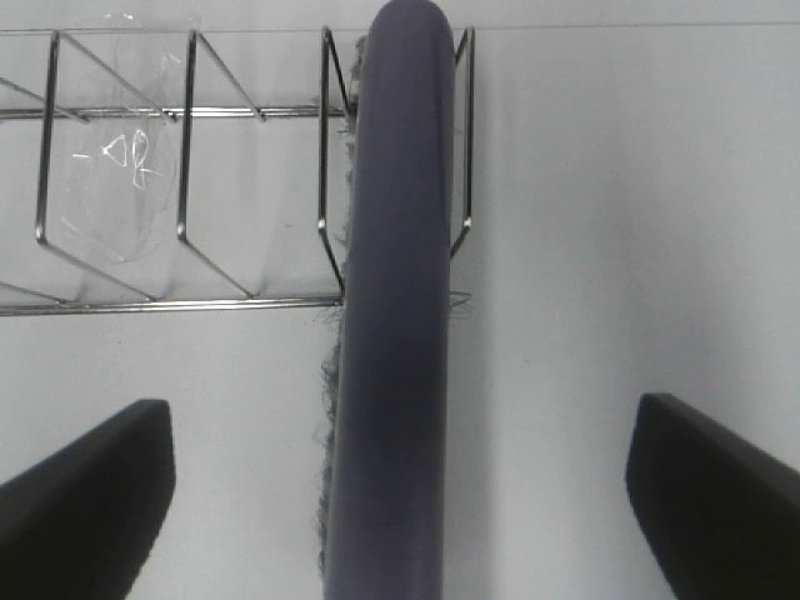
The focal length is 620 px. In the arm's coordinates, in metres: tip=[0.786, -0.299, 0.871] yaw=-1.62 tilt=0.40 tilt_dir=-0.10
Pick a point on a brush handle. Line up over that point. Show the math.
Brush handle: pixel (394, 314)
Where the gripper would land: (392, 402)
Offset right in the image: about 0.001 m
Offset up in the image: about 0.023 m
Image right, in the arm's axes = (cos(yaw), sin(yaw)) = (cos(-1.62), sin(-1.62)) = (-0.049, -0.999)
Image up, in the arm's axes = (-sin(yaw), cos(yaw)) = (0.999, -0.049)
Move = offset right * image right + offset up * image up = 0.001 * (-0.049, -0.999) + 0.023 * (0.999, -0.049) = (0.023, -0.002) m
New position = tip + move = (0.786, -0.299) + (0.023, -0.002) = (0.809, -0.301) m
Distance to move = sqrt(0.023^2 + (-0.002)^2) = 0.023 m
Lined up before the move (within 0.02 m)? 0.023 >= 0.02, so no
